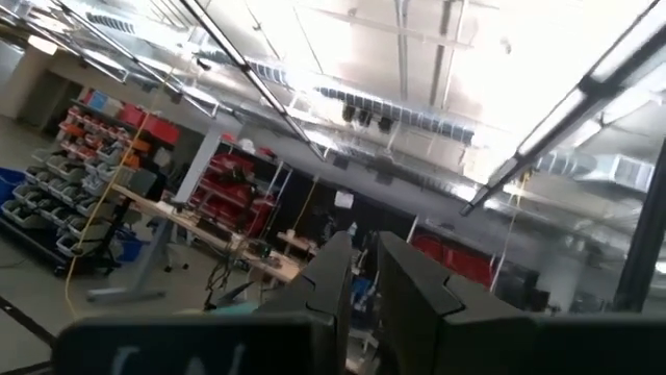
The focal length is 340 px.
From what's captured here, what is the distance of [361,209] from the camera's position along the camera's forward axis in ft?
15.826

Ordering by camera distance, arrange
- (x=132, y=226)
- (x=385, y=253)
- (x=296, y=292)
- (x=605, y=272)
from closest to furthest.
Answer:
(x=296, y=292)
(x=385, y=253)
(x=132, y=226)
(x=605, y=272)

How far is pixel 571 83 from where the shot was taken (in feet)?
7.903

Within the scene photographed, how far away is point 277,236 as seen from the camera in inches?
192.23

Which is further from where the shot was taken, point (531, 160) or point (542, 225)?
point (542, 225)

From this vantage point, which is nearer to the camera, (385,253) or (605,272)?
(385,253)

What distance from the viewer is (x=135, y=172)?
262.8cm

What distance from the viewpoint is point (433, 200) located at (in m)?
4.668

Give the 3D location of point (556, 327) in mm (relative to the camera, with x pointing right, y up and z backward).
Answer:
(23, -14, -35)

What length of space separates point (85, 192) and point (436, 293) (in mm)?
3323

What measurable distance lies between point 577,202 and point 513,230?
81.5cm

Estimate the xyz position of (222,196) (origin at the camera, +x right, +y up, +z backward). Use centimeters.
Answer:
(-158.2, -7.6, -469.2)

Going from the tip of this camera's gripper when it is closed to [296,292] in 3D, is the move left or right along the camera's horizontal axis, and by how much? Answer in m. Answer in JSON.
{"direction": "left", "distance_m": 0.018}

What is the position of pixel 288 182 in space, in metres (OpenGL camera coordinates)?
(-0.704, 0.121, -5.068)

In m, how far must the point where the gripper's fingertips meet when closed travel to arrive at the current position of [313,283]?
0.042

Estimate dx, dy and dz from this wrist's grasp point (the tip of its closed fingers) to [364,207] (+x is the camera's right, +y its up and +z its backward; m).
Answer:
(0.404, -0.222, -4.718)

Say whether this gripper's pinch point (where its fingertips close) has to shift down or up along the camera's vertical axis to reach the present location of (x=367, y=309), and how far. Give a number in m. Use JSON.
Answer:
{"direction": "down", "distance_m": 0.201}

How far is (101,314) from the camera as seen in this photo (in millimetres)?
2309

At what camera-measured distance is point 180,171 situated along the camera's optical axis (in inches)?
195.72

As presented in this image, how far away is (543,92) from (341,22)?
1.733 meters

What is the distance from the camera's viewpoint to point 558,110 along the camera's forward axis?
92.68 inches

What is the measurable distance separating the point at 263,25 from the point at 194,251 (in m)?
3.053

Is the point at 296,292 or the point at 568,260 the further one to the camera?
the point at 568,260

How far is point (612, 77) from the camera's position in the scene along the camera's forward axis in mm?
1755

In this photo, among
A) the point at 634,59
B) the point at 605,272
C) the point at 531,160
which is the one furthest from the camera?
the point at 605,272

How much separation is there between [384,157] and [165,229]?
9.278 feet

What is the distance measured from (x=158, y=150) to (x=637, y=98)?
12.183ft
